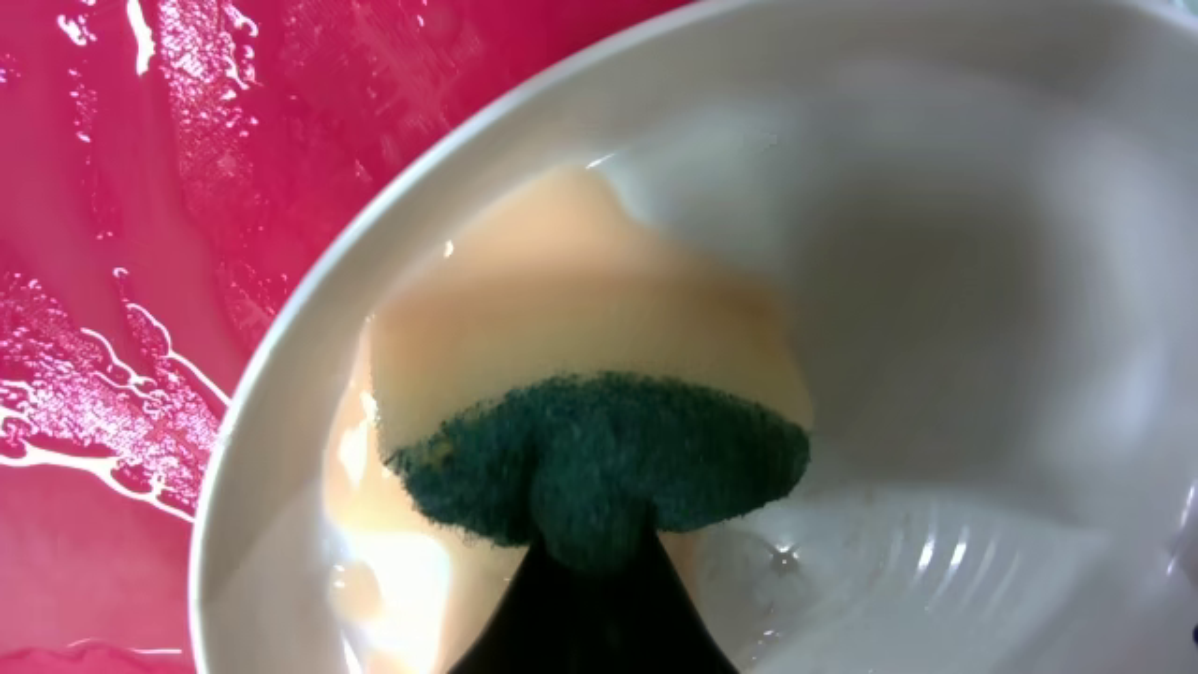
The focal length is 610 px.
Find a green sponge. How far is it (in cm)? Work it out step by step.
Location: (609, 452)
Edge pixels: (564, 377), (637, 545)
Size in pixels = sqrt((637 - 564)^2 + (545 - 377)^2) = 183 px
Actual size: about 2.4 cm
Depth = focal length * actual size / size in pixels = 610 * 2.4 / 183 = 8.0 cm
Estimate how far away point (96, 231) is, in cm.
8.1
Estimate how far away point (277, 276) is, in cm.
8.7
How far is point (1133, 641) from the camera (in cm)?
12.4
